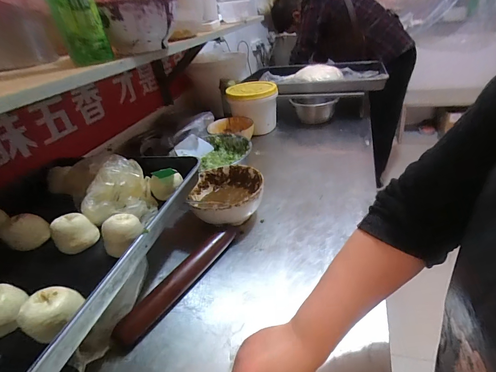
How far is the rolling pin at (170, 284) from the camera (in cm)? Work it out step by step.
Opposite edges: (233, 228), (116, 344)
Actual span: about 29.0 cm
Span in pixels = sqrt((233 - 116)^2 + (344 - 228)^2) = 165 px
Focal length: about 290 px
Depth = focal length * actual span / span in pixels = 290 * 29.0 / 165 = 51.0 cm
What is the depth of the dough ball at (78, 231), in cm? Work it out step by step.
Opposite edges: (56, 246), (94, 224)
Actual span: about 7.2 cm
Span in pixels = sqrt((94 - 56)^2 + (246 - 224)^2) = 44 px
Depth = focal length * actual span / span in pixels = 290 * 7.2 / 44 = 47.5 cm
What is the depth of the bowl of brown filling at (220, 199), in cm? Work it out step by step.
Opposite edges: (188, 195), (262, 195)
Actual span: about 17.1 cm
Span in pixels = 262 - 188 = 74 px
Depth = focal length * actual span / span in pixels = 290 * 17.1 / 74 = 67.0 cm
